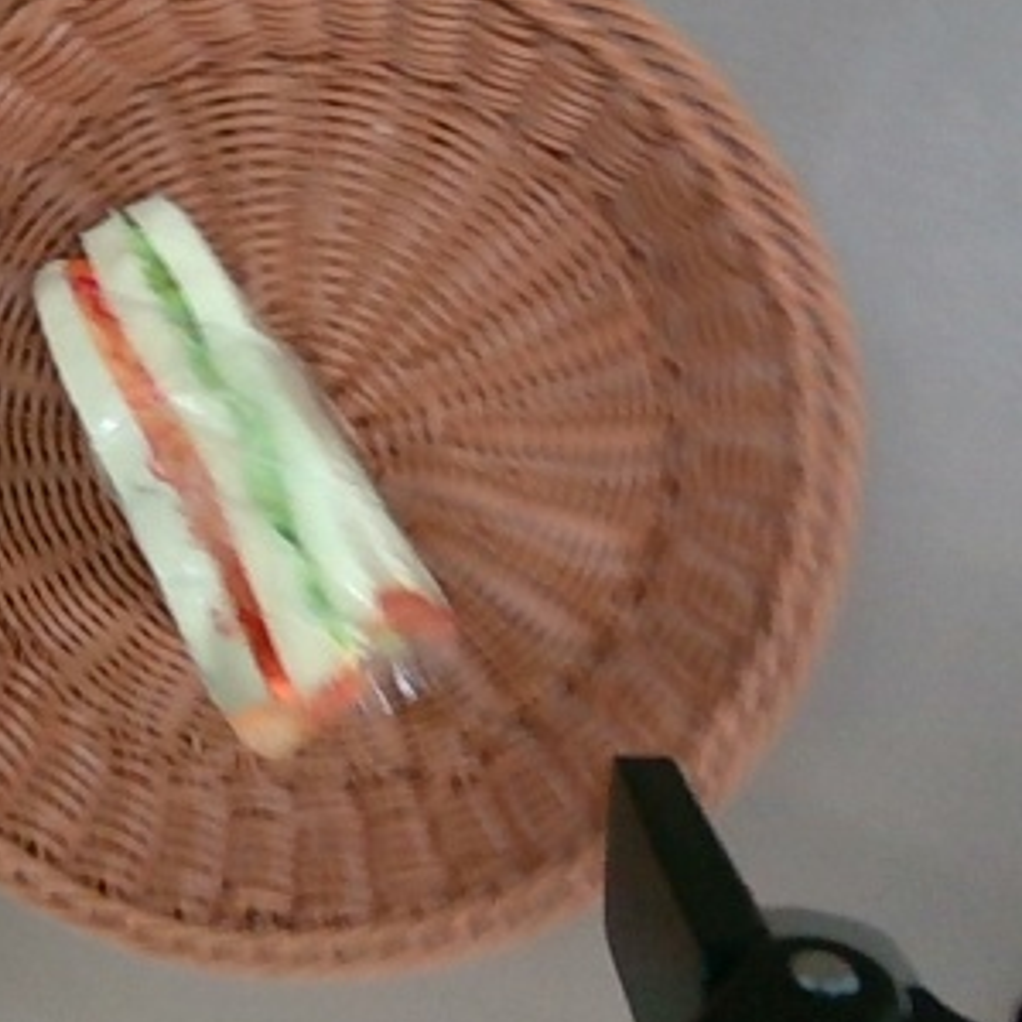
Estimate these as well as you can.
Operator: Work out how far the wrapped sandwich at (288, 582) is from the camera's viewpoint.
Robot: 0.289 m
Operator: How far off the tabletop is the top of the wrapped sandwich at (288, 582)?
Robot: 0.127 m
